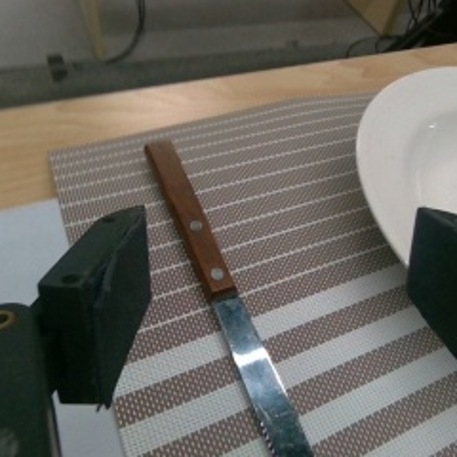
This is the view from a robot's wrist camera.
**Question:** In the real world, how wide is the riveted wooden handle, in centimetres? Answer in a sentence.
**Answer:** To fit around the riveted wooden handle, the fingers should spread 1.5 centimetres.

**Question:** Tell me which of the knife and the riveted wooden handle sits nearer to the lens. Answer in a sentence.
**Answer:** Looking at the knife and the riveted wooden handle, the camera sits closer to the knife.

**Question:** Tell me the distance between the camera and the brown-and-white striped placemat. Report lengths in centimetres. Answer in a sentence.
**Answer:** The distance between the lens and the brown-and-white striped placemat is 17.5 centimetres.

